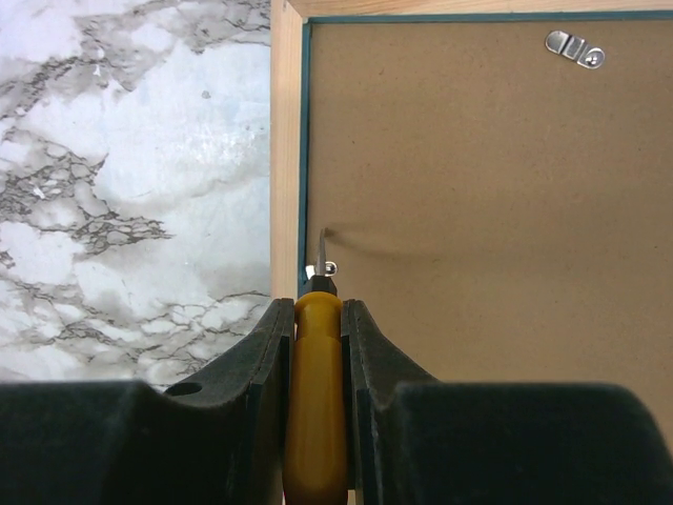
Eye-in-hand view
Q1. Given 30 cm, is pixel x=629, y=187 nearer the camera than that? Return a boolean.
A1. True

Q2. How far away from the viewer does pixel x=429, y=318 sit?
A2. 21.2 cm, roughly.

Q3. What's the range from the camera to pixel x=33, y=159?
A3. That's 24.6 cm.

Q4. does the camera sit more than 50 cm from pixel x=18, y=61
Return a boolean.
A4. False

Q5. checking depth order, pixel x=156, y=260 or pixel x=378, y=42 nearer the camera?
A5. It looks like pixel x=378, y=42 is nearer.

